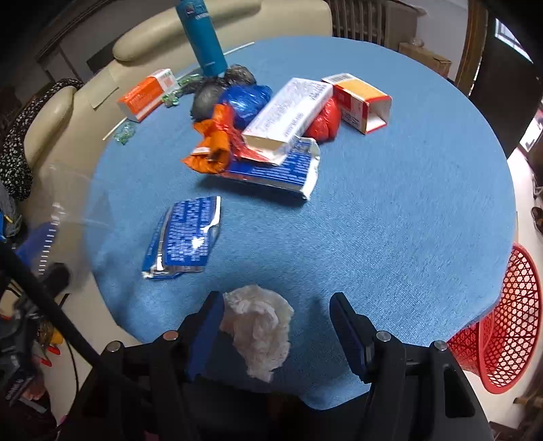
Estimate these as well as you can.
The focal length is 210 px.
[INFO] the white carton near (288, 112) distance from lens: 0.16 m
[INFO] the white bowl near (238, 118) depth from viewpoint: Not in this picture
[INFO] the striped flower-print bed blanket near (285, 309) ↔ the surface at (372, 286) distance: Not in this picture
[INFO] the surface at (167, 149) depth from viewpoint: 0.26 m
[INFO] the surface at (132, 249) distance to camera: 0.20 m
